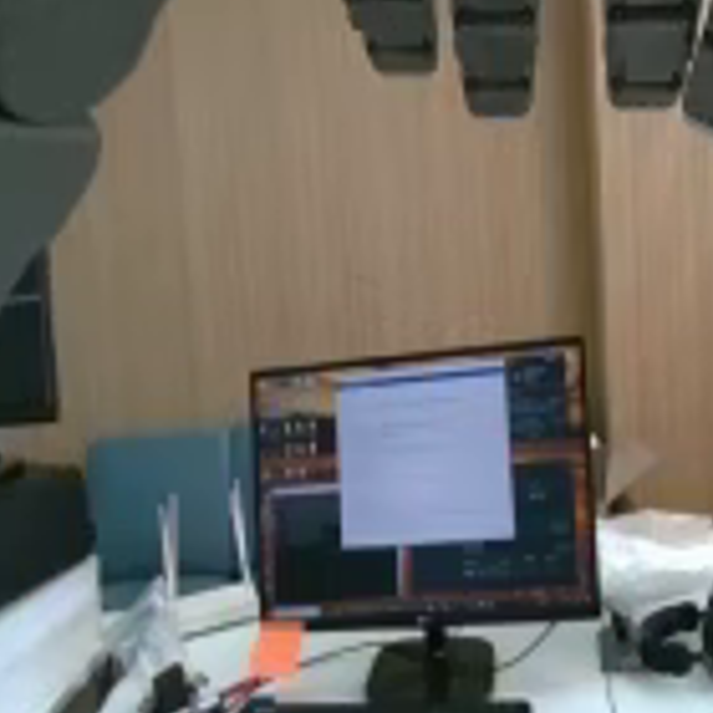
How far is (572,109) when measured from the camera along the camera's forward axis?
100.86 inches

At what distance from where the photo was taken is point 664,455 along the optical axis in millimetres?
2407

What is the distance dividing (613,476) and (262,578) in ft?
4.44

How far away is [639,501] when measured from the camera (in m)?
2.42

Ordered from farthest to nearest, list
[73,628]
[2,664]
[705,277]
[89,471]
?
[89,471]
[705,277]
[73,628]
[2,664]

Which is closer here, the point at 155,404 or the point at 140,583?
the point at 140,583

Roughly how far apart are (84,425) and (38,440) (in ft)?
0.59

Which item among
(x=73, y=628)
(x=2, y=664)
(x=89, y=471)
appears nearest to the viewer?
(x=2, y=664)

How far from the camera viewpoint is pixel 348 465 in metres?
1.11

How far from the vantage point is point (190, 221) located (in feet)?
8.90

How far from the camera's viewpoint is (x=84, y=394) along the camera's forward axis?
2786mm

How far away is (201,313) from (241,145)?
1.652ft

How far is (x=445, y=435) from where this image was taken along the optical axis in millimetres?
1067

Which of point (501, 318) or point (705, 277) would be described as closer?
point (705, 277)

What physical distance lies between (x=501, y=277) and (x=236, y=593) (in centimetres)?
152.6

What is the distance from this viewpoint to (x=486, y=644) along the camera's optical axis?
1134 mm

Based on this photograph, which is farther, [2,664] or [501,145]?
[501,145]

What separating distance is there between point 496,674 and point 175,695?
1.635 ft

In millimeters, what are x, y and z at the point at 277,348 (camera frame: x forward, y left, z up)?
(2714, 295, 22)

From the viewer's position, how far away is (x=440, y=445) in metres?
1.07

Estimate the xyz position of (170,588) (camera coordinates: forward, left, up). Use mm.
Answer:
(1270, 325, -309)

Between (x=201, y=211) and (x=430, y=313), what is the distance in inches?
35.94

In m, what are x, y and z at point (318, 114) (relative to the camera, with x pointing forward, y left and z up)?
(2.647, 0.139, 0.685)
